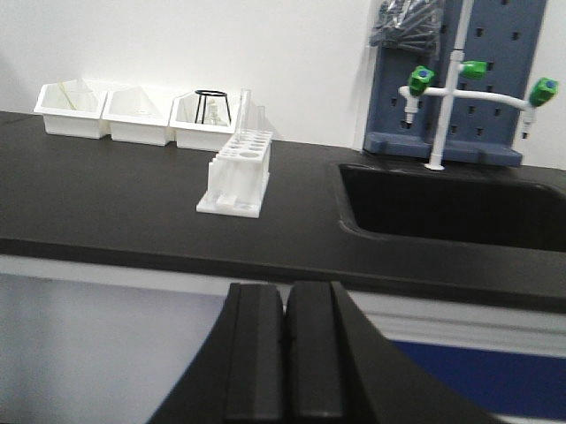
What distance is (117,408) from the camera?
1.070 m

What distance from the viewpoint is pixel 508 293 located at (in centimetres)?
54.5

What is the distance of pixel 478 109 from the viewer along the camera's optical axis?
3.873 feet

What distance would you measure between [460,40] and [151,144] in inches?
29.83

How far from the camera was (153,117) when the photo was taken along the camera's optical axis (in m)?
1.237

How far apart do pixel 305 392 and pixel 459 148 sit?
3.807ft

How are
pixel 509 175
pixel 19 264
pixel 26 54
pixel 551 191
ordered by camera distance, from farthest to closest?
pixel 26 54, pixel 509 175, pixel 551 191, pixel 19 264

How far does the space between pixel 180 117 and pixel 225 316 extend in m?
1.029

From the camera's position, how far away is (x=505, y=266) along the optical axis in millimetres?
613

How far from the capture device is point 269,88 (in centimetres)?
121.7

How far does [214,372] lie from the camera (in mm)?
83

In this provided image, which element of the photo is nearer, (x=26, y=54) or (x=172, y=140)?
(x=172, y=140)

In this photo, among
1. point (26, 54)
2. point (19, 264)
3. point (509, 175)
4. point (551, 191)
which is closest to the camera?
point (19, 264)

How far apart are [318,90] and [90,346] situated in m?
0.860

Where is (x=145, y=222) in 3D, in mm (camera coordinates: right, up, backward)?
(-196, -35, -632)

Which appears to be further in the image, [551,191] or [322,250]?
[551,191]

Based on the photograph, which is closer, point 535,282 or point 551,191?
point 535,282

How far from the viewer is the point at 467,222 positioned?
107.7 cm

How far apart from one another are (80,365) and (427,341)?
2.700 feet

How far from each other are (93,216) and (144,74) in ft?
2.312

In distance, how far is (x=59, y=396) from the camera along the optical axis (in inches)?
42.02

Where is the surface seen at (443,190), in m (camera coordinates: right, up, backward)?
(0.387, 0.019, -1.056)

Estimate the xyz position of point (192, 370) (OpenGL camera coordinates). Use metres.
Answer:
(-0.017, -0.033, -0.084)
